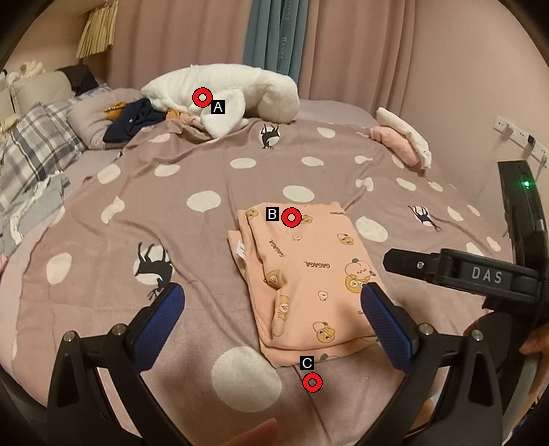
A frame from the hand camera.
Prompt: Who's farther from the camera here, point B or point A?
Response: Point A

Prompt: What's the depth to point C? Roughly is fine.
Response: 0.15 metres

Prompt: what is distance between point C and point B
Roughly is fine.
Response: 0.22 metres

